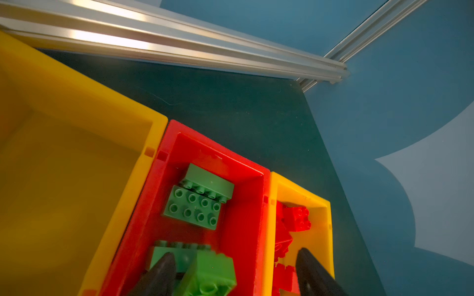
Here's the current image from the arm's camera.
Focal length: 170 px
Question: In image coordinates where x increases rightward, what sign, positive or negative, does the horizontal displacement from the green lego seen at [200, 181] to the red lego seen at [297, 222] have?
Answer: positive

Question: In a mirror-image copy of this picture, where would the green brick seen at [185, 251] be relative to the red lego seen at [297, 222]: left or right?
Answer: right

